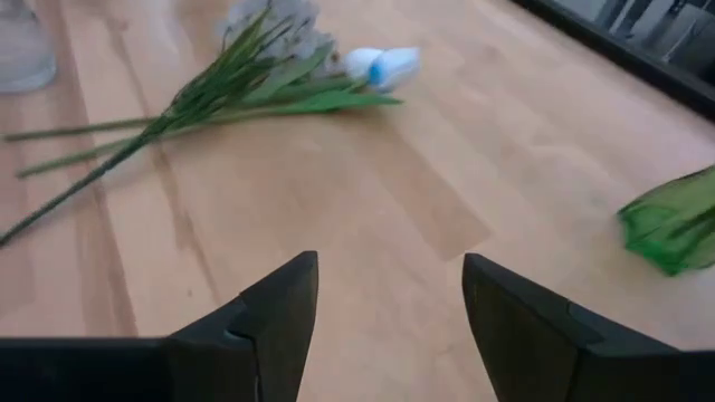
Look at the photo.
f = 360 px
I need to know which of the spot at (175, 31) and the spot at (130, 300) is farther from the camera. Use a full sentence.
Of the two, the spot at (175, 31) and the spot at (130, 300), the farther is the spot at (175, 31).
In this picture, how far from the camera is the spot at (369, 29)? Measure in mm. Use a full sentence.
From the viewpoint of this photo, the spot at (369, 29) is 433 millimeters away.
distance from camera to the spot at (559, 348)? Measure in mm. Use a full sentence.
The spot at (559, 348) lies at roughly 64 millimeters from the camera.
